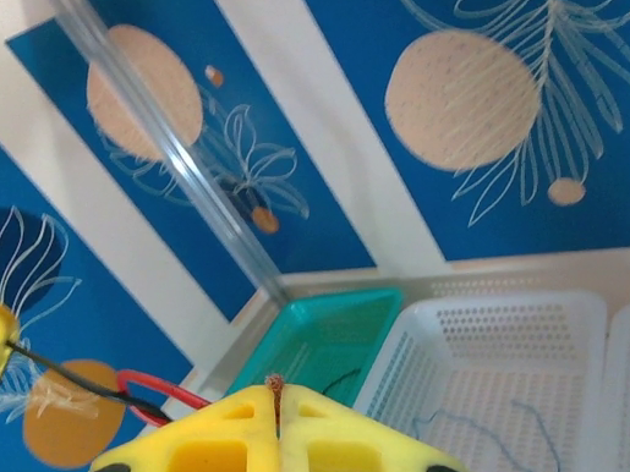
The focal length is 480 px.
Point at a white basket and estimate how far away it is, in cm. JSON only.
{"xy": [489, 378], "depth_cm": 65.2}
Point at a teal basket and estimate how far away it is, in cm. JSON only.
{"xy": [324, 339], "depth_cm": 91.5}
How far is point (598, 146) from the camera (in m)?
0.488
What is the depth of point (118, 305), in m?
0.810
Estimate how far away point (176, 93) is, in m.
0.811
